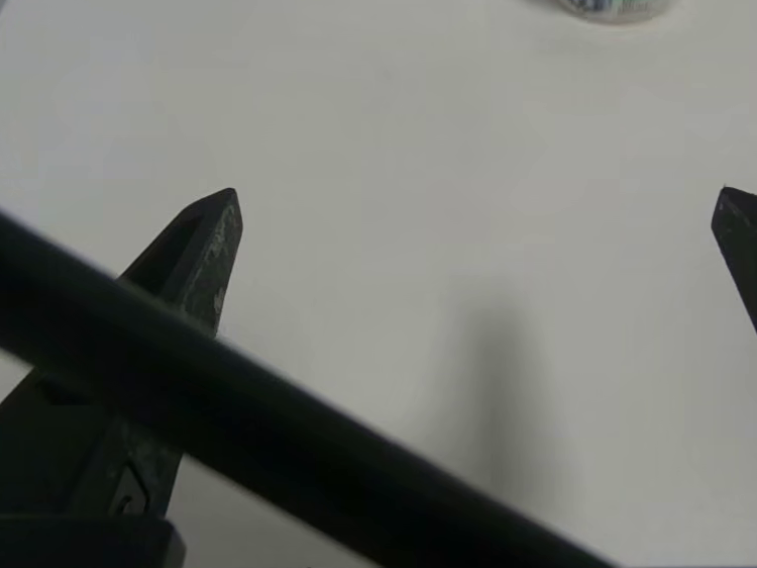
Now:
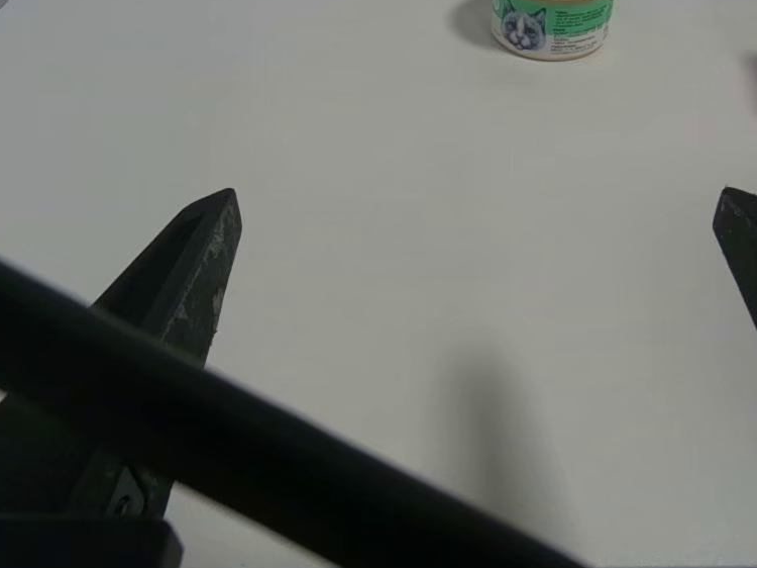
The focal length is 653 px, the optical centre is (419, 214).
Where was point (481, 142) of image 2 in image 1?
[539, 135]
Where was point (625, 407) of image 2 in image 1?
[689, 466]
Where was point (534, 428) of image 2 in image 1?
[593, 487]
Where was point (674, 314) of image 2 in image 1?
[747, 355]
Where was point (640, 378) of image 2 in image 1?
[706, 432]
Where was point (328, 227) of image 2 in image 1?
[378, 247]
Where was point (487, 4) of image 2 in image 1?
out of view
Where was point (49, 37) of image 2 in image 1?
[77, 9]
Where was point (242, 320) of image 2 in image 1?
[297, 359]
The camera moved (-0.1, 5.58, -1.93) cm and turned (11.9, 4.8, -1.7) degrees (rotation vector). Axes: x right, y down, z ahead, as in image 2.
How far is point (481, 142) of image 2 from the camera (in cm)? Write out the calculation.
In image 1: (539, 135)
Lens distortion: small
Corrected for the turn = (539, 135) rotated by (-11.9, -4.8, 1.7) degrees = (483, 274)
Disparity in y = 274 - 142 = 132 px
Pixels from centre = 274 - 214 = 60 px
Depth = (focal length * move down - pixels from centre * move ahead) / disparity = (653 * 5.58 - 60 * (-1.93)) / 132 = (3643.74 - (-115.8)) / 132 = 3759.54 / 132 = 28.5 cm
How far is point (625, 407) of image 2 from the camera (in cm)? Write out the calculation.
In image 1: (689, 466)
Lens distortion: small
Corrected for the turn = (689, 466) rotated by (-11.9, -4.8, 1.7) degrees = (643, 635)
Disparity in y = 635 - 407 = 228 px
Pixels from centre = 635 - 214 = 421 px
Depth = (focal length * move down - pixels from centre * move ahead) / disparity = (653 * 5.58 - 421 * (-1.93)) / 228 = (3643.74 - (-812.53)) / 228 = 4456.27 / 228 = 19.5 cm
